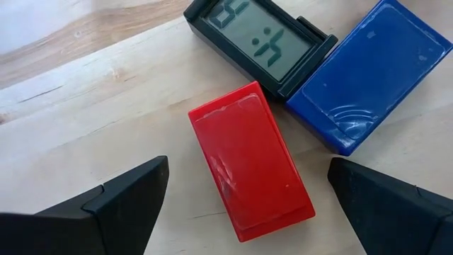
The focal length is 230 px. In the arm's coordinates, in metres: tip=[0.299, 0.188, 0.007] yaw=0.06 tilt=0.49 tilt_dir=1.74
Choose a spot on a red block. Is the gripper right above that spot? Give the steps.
Red block: at (252, 159)
Where the gripper would land: (248, 169)
Error right in the image ≈ 0.000 m
Error up in the image ≈ 0.005 m
Image right, in the arm's axes = (cos(yaw), sin(yaw)) = (cos(0.06), sin(0.06)) = (0.998, 0.060)
Image up, in the arm's axes = (-sin(yaw), cos(yaw)) = (-0.060, 0.998)
Move = error right × image right + error up × image up = 0.000 × (0.998, 0.060) + 0.005 × (-0.060, 0.998) = (0.000, 0.005) m
New position = tip + move = (0.299, 0.188) + (0.000, 0.005) = (0.299, 0.193) m
Length of the move = √(0.000² + 0.005²) = 0.005 m
Lined up (within 0.02 m)? 0.005 < 0.02, so yes
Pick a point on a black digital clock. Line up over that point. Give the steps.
Black digital clock: at (258, 39)
Where the gripper would land: (248, 169)
Error right in the image ≈ 0.004 m
Error up in the image ≈ 0.057 m
Image right, in the arm's axes = (cos(yaw), sin(yaw)) = (cos(0.06), sin(0.06)) = (0.998, 0.060)
Image up, in the arm's axes = (-sin(yaw), cos(yaw)) = (-0.060, 0.998)
Move = error right × image right + error up × image up = 0.004 × (0.998, 0.060) + 0.057 × (-0.060, 0.998) = (0.001, 0.057) m
New position = tip + move = (0.299, 0.188) + (0.001, 0.057) = (0.300, 0.245) m
Length of the move = √(0.001² + 0.057²) = 0.057 m
Lined up already (within 0.02 m)? 0.057 ≥ 0.02, so no
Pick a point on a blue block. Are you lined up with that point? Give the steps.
Blue block: at (368, 78)
Where the gripper would land: (248, 169)
Error right in the image ≈ 0.046 m
Error up in the image ≈ 0.036 m
Image right, in the arm's axes = (cos(yaw), sin(yaw)) = (cos(0.06), sin(0.06)) = (0.998, 0.060)
Image up, in the arm's axes = (-sin(yaw), cos(yaw)) = (-0.060, 0.998)
Move = error right × image right + error up × image up = 0.046 × (0.998, 0.060) + 0.036 × (-0.060, 0.998) = (0.044, 0.039) m
New position = tip + move = (0.299, 0.188) + (0.044, 0.039) = (0.343, 0.227) m
Length of the move = √(0.044² + 0.039²) = 0.059 m
Lined up (within 0.02 m)? 0.059 ≥ 0.02, so no
